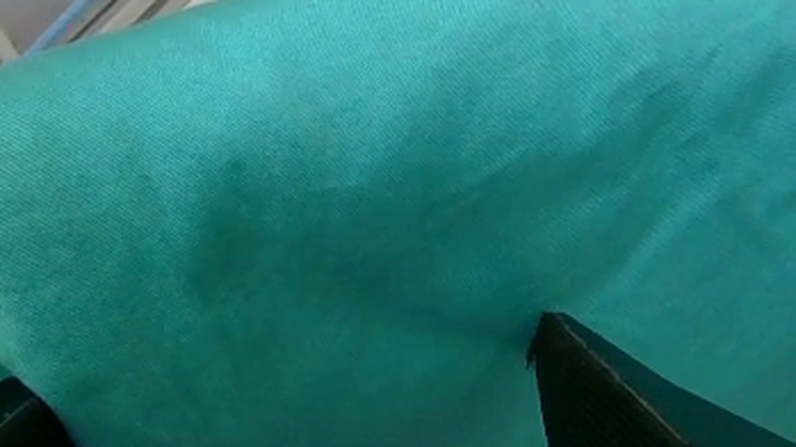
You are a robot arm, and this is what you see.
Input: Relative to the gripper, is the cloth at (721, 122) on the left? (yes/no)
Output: no
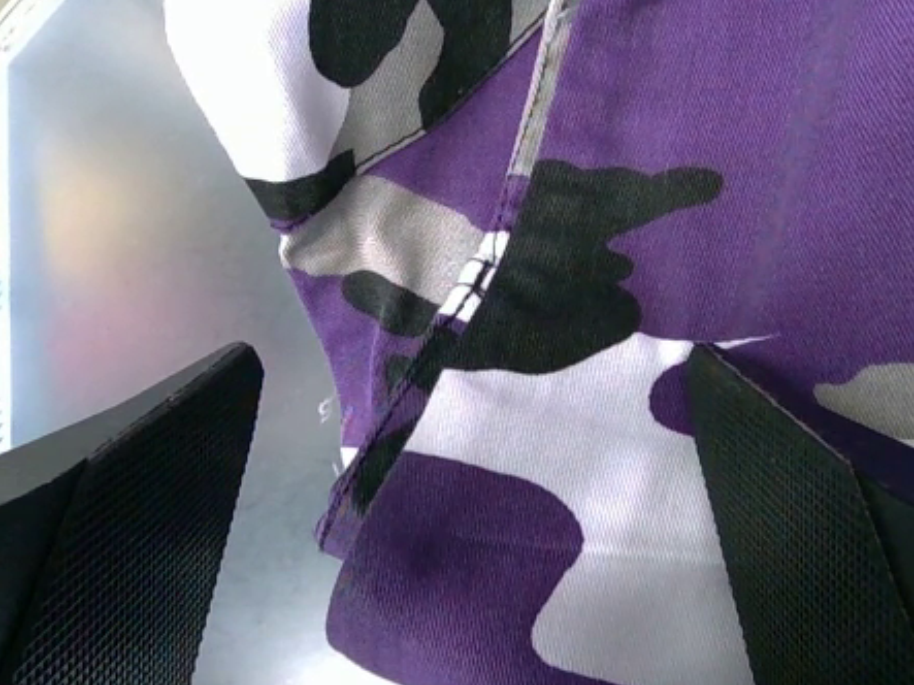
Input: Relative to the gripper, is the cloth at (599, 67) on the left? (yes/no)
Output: no
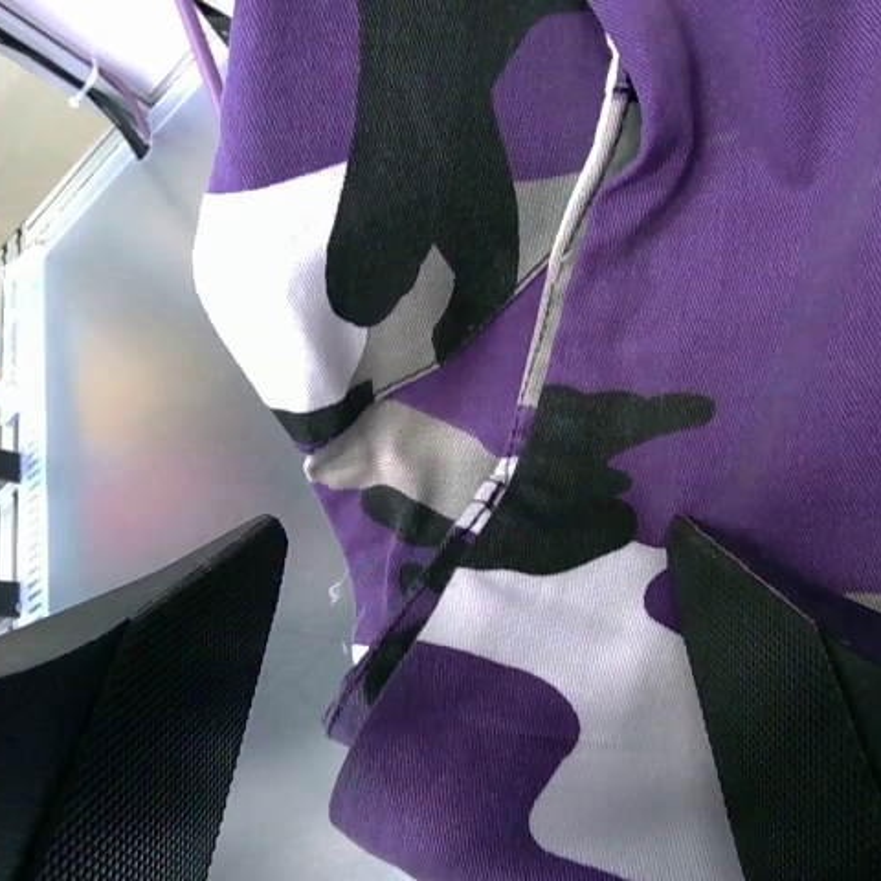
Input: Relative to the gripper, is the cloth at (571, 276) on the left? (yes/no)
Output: no
